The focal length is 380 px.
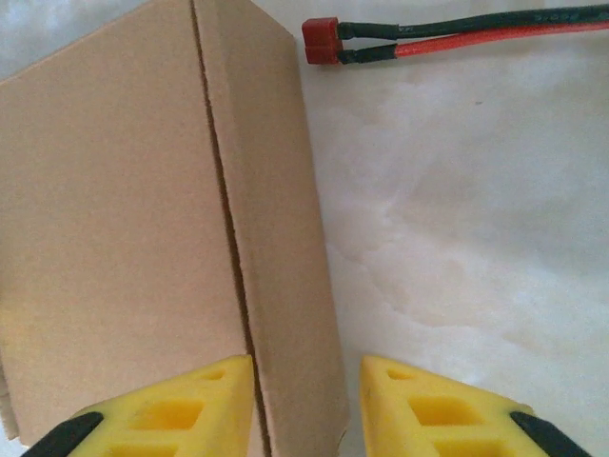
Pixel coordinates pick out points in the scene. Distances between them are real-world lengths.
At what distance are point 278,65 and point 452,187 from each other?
2.68 inches

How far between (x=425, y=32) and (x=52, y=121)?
12.1cm

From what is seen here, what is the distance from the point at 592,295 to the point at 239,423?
0.104 metres

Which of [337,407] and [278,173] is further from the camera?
[337,407]

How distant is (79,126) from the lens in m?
0.115

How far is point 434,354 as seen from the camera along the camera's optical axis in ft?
0.428

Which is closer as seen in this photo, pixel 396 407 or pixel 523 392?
pixel 396 407

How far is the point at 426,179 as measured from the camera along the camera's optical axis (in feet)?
0.402

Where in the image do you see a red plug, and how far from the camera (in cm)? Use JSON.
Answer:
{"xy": [323, 41], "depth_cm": 12.1}

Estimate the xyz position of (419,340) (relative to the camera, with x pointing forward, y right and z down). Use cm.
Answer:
(13.2, 4.1, 3.8)

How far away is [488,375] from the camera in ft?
0.405

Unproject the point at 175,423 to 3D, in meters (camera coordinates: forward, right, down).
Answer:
(0.072, -0.025, 0.037)

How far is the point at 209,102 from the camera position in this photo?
0.304 feet

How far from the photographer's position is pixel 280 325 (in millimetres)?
105

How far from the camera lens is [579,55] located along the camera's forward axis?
10.0 cm

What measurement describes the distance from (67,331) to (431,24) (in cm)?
16.4

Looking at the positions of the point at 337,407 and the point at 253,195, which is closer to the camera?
the point at 253,195

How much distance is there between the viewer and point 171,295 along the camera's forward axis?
0.109 m
